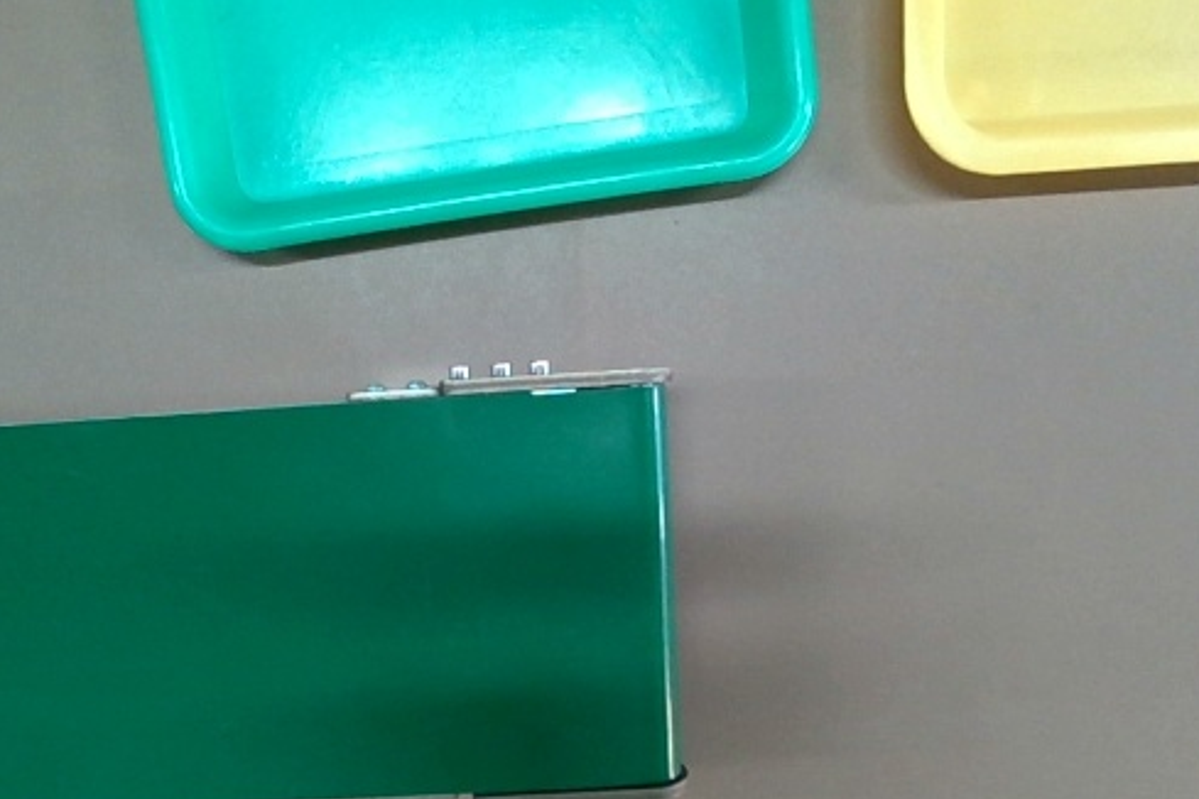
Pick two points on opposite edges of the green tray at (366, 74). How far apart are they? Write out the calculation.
Physical size ≈ 25.4 cm
Opposite edges: (153, 84), (815, 84)
Size in pixels = 815 - 153 = 662 px
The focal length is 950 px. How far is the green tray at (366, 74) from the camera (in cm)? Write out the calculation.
Depth = focal length * physical size / size in pixels = 950 * 25.4 / 662 = 36.5 cm
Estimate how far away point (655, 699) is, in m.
0.353
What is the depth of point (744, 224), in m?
0.389
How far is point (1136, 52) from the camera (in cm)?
37.1
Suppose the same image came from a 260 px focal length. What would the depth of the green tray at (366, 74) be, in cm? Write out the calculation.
Depth = focal length * physical size / size in pixels = 260 * 25.4 / 662 = 10.0 cm
